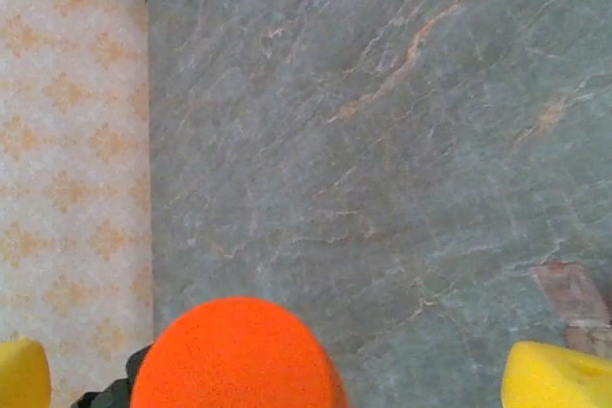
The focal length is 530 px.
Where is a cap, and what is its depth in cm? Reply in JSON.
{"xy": [236, 395], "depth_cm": 12.3}
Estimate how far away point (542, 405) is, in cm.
8.1
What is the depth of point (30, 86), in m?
0.722
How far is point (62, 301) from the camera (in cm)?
71.9
